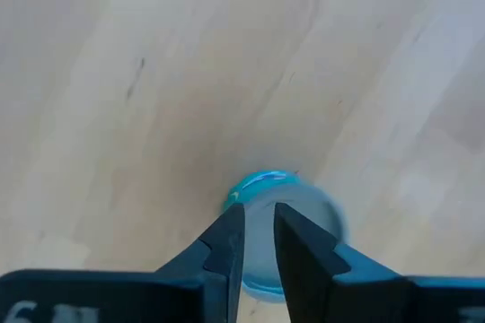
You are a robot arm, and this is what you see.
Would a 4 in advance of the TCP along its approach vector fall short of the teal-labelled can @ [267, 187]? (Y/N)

N

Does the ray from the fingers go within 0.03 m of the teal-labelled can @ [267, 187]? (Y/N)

Y

